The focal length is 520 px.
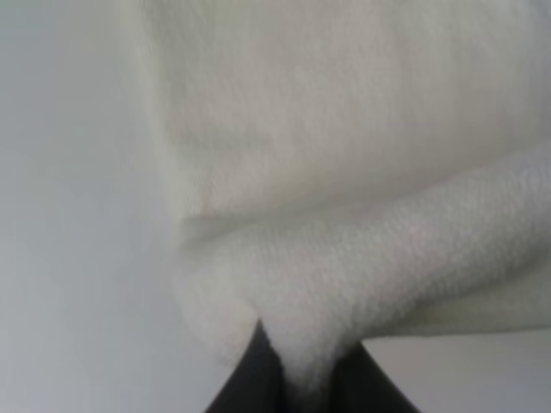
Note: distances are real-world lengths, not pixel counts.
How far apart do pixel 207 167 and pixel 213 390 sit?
0.348 ft

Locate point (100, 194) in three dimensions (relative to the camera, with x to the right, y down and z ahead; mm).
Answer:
(-84, -5, 255)

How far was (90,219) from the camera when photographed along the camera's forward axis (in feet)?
0.83

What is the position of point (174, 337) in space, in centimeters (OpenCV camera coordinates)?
(-4.8, 6.4, 25.2)

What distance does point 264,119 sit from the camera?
0.820 ft

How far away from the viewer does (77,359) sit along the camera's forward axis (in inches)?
9.88

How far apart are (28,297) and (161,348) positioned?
6.8cm

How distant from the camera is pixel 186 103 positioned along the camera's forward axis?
0.25 meters

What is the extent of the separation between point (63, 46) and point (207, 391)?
18.1 centimetres

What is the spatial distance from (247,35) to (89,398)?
0.19 m

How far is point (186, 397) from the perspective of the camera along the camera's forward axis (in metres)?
0.25

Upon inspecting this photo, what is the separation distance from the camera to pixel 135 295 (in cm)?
25.3

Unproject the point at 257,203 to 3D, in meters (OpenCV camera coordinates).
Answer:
(-0.008, 0.000, 0.248)

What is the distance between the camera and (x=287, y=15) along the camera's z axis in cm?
25.1

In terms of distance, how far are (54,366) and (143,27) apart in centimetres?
16.6

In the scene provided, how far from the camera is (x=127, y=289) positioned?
0.830 feet

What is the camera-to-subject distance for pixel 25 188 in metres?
0.26

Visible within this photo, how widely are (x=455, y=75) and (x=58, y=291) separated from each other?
0.22 m
